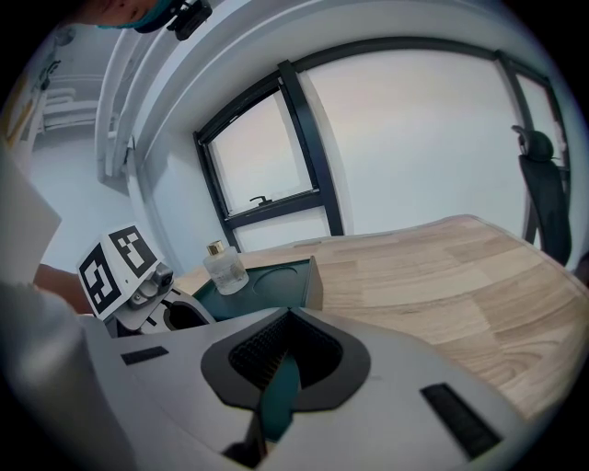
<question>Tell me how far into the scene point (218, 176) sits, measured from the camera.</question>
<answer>Roughly 0.968m.</answer>
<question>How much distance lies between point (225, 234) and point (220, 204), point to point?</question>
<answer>Roughly 0.242m.</answer>
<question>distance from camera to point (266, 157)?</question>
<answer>Roughly 0.807m from the viewpoint.</answer>
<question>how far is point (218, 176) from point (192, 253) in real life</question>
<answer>Around 0.674m.</answer>
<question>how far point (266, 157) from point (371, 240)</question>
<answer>Best guess: 0.777m.</answer>
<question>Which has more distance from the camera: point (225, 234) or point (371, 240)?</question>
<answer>Point (225, 234) sits farther back.</answer>
